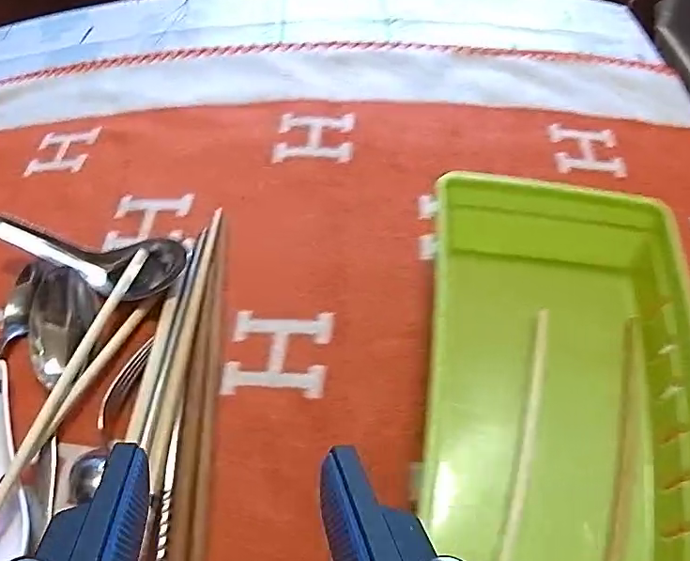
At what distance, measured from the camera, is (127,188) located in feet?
1.095

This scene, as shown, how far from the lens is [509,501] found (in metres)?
0.220

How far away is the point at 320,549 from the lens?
21.3 cm

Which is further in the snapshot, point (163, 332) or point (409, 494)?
point (163, 332)

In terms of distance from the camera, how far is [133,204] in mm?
325

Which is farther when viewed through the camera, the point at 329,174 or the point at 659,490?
the point at 329,174

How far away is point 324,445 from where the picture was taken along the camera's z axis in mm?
239

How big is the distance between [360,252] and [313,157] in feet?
0.254

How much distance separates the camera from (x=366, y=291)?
0.933 feet

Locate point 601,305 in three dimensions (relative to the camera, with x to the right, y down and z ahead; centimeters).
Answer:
(13.2, 1.1, 27.3)

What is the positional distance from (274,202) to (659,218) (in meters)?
0.208

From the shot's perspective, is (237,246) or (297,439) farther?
(237,246)

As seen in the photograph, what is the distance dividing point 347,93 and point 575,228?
0.182 metres

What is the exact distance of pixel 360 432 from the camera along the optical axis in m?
0.242

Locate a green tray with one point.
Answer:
(451, 335)

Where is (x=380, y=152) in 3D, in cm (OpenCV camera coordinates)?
(2.3, -7.7, 34.2)

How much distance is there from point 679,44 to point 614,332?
833 millimetres

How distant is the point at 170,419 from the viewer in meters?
0.233
